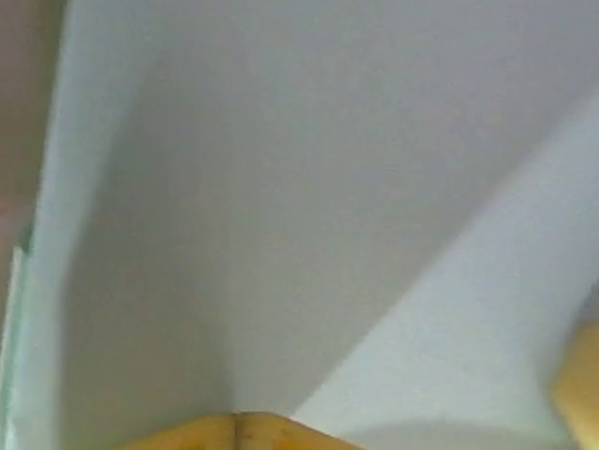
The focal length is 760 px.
**Question:** What's the range from the camera to the spot at pixel <520, 170> (mm)? Tell me briefly.
**Answer:** I'd say 145mm.

**Question:** What's the range from the camera to the spot at pixel <407, 239> (mm)? Tell me briefly.
**Answer:** I'd say 121mm.

**Question:** What's the range from the camera to the spot at pixel <474, 64> (mm)? Tell me briefly.
**Answer:** I'd say 121mm.

**Question:** What's the range from the camera to the spot at pixel <218, 199> (mm)? Tell me briefly.
**Answer:** I'd say 89mm.

**Question:** What's the range from the camera to the spot at pixel <430, 425> (mm)? Tell me briefly.
**Answer:** I'd say 139mm.

